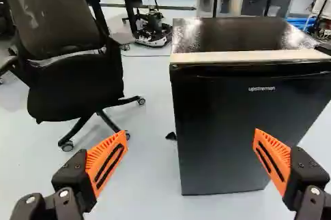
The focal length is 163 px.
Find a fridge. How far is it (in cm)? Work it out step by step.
Position in the image: (238, 116)
Edges: (173, 105), (325, 105)
Apparent span = 325 − 173 = 152 px
Physical span ≈ 44.0 cm
Distance = focal length × physical span / apparent span = 163 × 44.0 / 152 = 47.2 cm
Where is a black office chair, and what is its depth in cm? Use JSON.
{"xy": [67, 58], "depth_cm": 95.9}
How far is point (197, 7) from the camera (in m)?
3.248
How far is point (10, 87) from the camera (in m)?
1.644
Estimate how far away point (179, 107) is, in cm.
43.7
